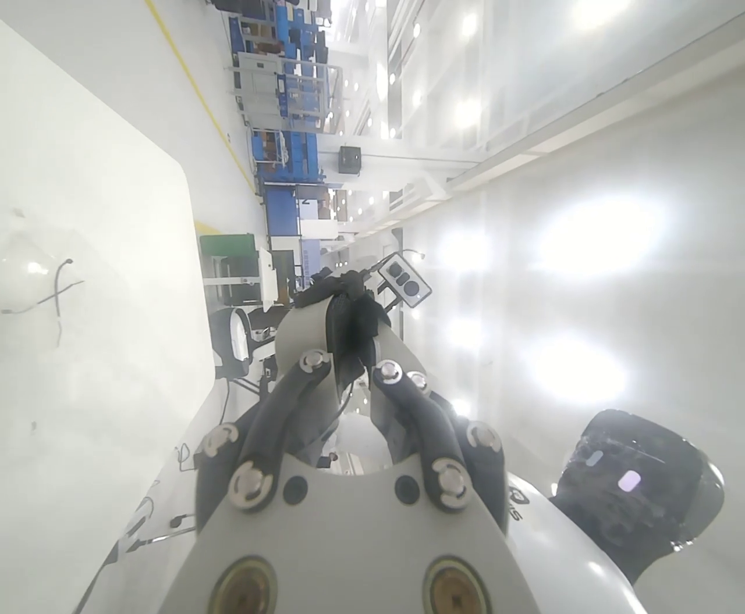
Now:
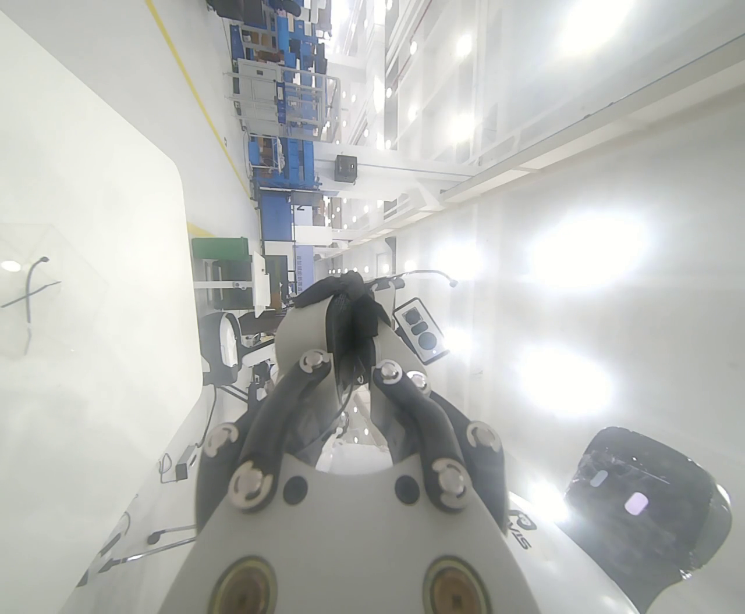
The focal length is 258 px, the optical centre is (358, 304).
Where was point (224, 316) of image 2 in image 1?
[234, 312]
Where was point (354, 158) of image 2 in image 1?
[358, 149]
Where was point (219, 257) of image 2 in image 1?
[227, 254]
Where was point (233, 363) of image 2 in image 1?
[244, 357]
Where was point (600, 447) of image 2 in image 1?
[598, 429]
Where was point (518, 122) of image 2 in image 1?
[526, 104]
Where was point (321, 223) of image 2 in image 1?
[327, 216]
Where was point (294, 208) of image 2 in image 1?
[299, 202]
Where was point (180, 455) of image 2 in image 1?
[197, 445]
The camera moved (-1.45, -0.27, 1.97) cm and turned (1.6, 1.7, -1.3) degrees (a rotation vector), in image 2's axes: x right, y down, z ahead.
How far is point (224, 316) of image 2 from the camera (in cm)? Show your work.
Same point in image 1: (234, 312)
Lens distortion: small
Corrected for the turn = (234, 312) rotated by (-1.6, -1.7, 1.3) degrees = (224, 316)
Shift in x = 224 - 224 = 0 px, too small to triangulate
Estimated depth ≈ 226.8 cm
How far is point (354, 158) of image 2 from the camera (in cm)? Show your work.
Same point in image 1: (358, 149)
Lens distortion: small
Corrected for the turn = (358, 149) rotated by (-1.6, -1.7, 1.3) degrees = (354, 159)
Shift in y = 159 - 158 = 1 px, too small to triangulate
Estimated depth ≈ 479.1 cm
